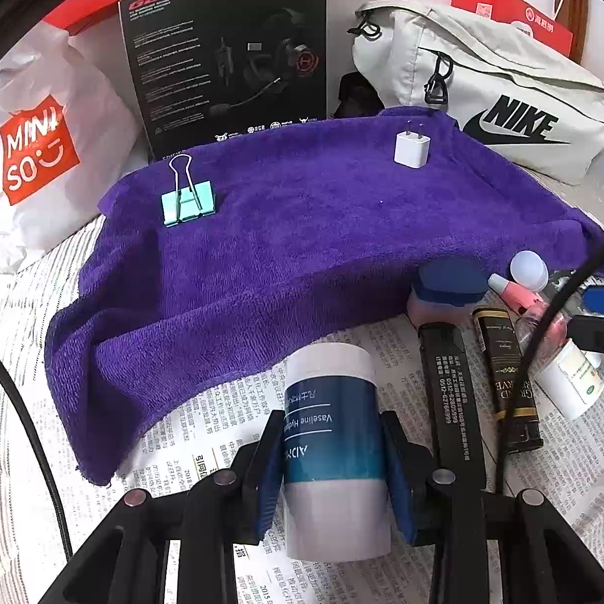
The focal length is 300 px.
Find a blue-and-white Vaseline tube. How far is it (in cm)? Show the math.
Location: (333, 448)
Edges: (284, 454), (383, 450)
Apparent span = sqrt((383 - 284)**2 + (454 - 450)**2) = 99 px
Real span ~ 3.2 cm
Distance from the camera = focal length * real span / apparent span = 300 * 3.2 / 99 = 9.7 cm
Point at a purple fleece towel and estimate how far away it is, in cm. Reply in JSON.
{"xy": [319, 233], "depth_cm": 18.5}
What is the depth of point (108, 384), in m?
0.105
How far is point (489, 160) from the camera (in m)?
0.218
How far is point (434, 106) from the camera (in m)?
0.242
